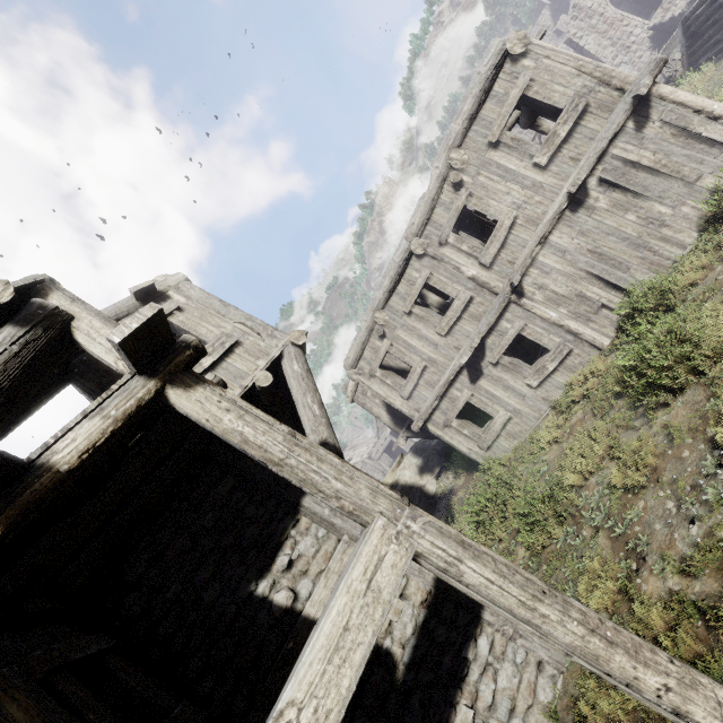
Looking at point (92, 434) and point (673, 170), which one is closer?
point (92, 434)

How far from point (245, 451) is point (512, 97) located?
29.0 feet

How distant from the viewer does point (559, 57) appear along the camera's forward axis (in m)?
7.25

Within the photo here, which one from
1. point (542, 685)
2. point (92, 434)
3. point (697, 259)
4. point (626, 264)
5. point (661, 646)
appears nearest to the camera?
point (92, 434)

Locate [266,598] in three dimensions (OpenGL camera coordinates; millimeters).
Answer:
(-1214, -3010, -4598)

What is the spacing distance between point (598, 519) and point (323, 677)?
4.93 m

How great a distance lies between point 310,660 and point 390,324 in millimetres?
8778

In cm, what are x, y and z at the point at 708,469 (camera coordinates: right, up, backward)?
(418, -130, -435)

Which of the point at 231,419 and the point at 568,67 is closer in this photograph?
the point at 231,419

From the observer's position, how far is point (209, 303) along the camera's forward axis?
6.85m

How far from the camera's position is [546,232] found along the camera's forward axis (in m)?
8.27

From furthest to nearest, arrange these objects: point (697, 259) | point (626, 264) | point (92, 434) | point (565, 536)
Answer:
point (626, 264), point (697, 259), point (565, 536), point (92, 434)

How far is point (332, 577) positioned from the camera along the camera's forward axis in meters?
4.75

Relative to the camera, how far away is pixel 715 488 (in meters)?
4.09

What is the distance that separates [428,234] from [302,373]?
5.36 m

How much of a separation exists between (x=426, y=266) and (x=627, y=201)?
4.47 meters

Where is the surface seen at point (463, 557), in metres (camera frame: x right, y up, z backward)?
(0.86, -1.65, -3.05)

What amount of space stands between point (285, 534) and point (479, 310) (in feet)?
23.7

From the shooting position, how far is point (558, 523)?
256 inches

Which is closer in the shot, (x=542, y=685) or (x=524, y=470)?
(x=542, y=685)

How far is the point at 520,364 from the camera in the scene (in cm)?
955

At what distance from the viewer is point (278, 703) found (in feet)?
8.18

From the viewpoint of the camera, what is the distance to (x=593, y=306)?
843cm
